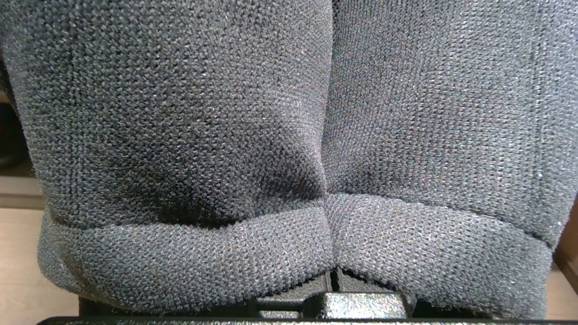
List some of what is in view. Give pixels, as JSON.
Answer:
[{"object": "slippers", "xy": [289, 136]}]

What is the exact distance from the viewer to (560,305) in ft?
2.50
